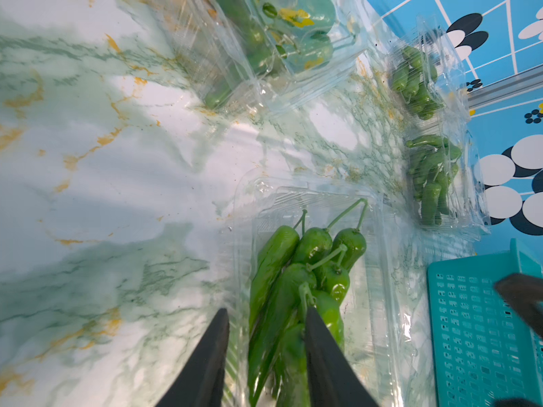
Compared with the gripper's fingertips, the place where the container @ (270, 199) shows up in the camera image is higher.
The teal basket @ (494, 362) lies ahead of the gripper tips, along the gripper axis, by 9.1 cm.
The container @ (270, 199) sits 10.4 cm from the gripper's fingertips.
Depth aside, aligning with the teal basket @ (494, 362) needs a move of 27.3 cm right and 20.3 cm down.
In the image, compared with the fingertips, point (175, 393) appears lower.
